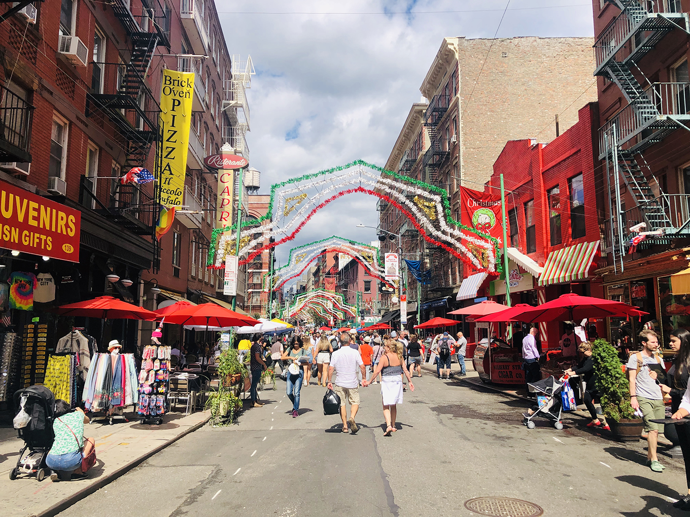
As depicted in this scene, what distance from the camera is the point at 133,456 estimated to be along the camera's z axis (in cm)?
798

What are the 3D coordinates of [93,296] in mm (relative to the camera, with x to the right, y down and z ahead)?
(-7259, 1088, 14891)

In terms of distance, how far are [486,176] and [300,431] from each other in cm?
2970

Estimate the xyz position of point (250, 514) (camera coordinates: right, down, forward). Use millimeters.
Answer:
(-993, 2685, 5402)

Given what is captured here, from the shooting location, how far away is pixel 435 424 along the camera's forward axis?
35.3ft

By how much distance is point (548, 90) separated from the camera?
36.7 meters

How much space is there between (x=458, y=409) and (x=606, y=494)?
269 inches

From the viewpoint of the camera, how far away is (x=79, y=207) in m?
13.3

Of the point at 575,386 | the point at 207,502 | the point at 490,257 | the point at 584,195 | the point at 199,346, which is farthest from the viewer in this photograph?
the point at 199,346

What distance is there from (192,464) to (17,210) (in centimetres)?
570

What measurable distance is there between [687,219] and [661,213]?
93 cm

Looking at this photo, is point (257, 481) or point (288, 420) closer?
point (257, 481)

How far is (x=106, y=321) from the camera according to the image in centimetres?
1684

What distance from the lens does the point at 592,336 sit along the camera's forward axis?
58.6 feet

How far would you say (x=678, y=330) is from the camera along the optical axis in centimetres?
684

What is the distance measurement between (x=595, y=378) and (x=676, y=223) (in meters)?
7.54

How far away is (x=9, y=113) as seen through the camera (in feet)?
35.6

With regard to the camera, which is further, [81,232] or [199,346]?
[199,346]

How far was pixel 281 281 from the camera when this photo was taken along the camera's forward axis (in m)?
40.9

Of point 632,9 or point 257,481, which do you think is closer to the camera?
point 257,481

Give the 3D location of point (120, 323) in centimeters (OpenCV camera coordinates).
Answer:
(-776, 224, 1784)

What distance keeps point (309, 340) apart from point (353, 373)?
37.8 feet

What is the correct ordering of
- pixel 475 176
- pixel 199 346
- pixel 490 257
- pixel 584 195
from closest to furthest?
pixel 584 195 < pixel 490 257 < pixel 199 346 < pixel 475 176
